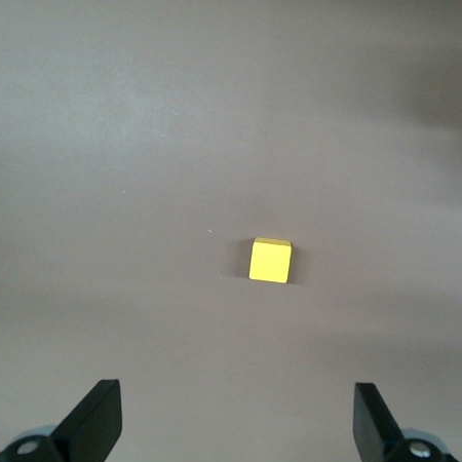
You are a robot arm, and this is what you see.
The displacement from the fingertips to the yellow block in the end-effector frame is 1.8 cm right, 1.1 cm up and 35.4 cm forward.
